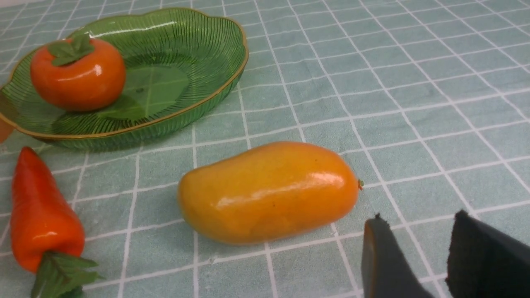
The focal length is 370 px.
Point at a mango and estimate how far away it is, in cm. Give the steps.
Pixel: (258, 198)
Edges: (184, 218), (351, 168)
Size in pixels = √((351 - 184)² + (218 - 168)²) = 174 px
Actual size ≈ 11.2 cm
Depth = focal length · actual size / size in pixels = 370 · 11.2 / 174 = 23.8 cm
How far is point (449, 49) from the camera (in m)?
0.418
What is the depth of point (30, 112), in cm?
37.4
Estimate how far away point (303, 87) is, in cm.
39.0
